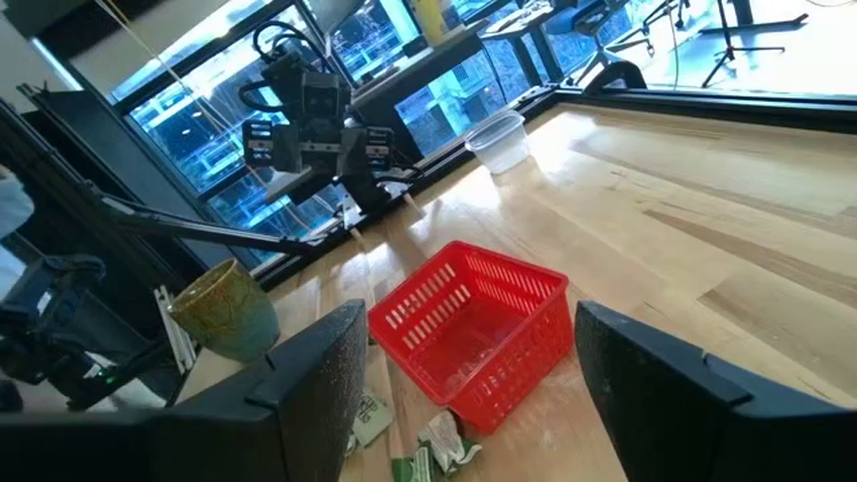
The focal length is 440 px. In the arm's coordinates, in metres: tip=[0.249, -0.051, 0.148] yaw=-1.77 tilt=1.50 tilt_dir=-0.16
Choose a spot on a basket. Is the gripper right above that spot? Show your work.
Basket: pixel (472, 323)
Going straight down, the gripper lands: below the picture
Offset right in the picture ≈ -0.065 m
Offset up in the picture ≈ 0.221 m
Picture right, in the arm's axes = (cos(yaw), sin(yaw)) = (cos(-1.77), sin(-1.77)) = (-0.198, -0.980)
Picture up, in the arm's axes = (-sin(yaw), cos(yaw)) = (0.980, -0.198)
Move = offset right * picture right + offset up * picture up = -0.065 * (-0.198, -0.980) + 0.221 * (0.980, -0.198) = (0.229, 0.020) m
New position = tip + move = (0.249, -0.051) + (0.229, 0.020) = (0.478, -0.031) m
Length of the move = sqrt(0.229^2 + 0.020^2) = 0.230 m
Lined up (within 0.02 m)? 0.230 >= 0.02, so no
